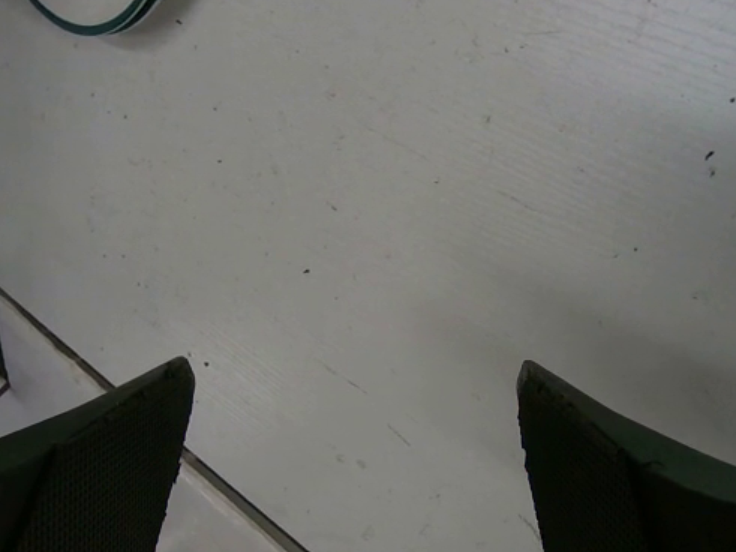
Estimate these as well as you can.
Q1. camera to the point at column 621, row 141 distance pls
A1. 203 mm.

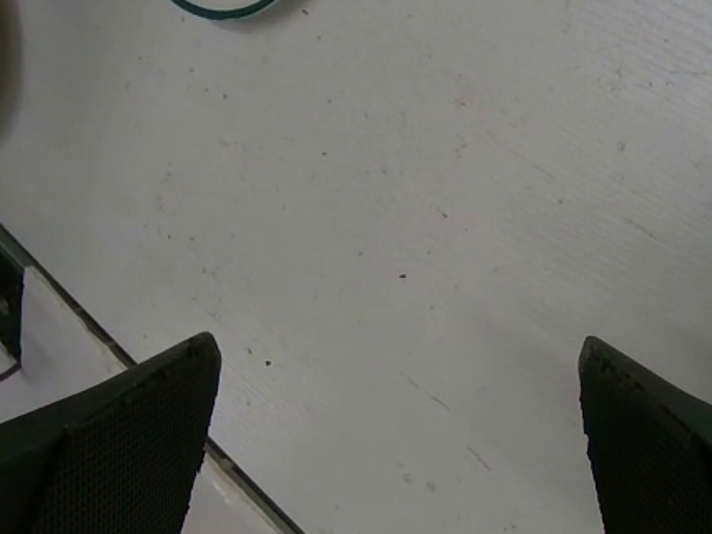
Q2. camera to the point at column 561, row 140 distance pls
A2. 264 mm.

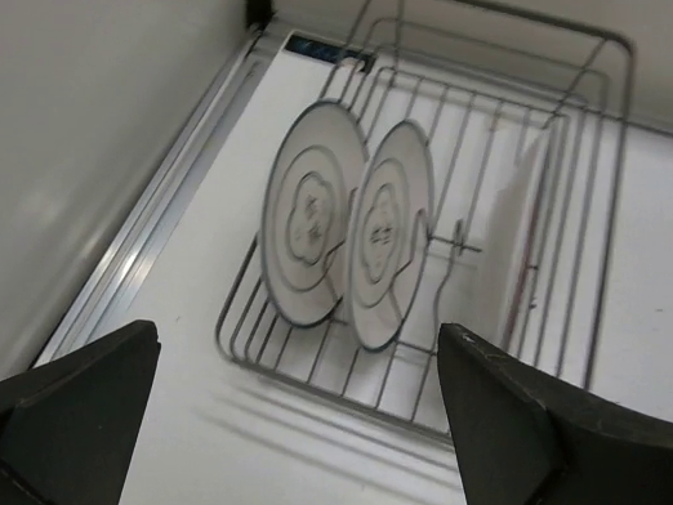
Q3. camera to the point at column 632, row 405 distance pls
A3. 440 mm.

